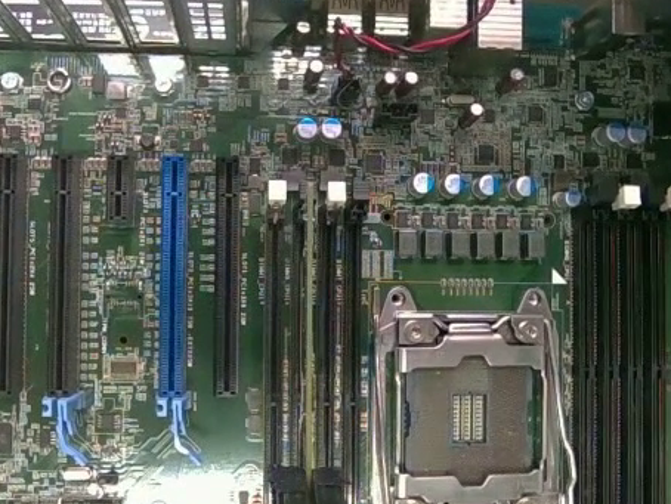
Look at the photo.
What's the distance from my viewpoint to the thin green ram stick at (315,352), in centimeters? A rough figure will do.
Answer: ~23 cm
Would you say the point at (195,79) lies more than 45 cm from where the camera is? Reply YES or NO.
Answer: NO
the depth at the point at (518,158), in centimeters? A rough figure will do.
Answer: ~25 cm
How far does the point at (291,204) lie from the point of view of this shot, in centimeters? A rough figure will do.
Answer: ~23 cm
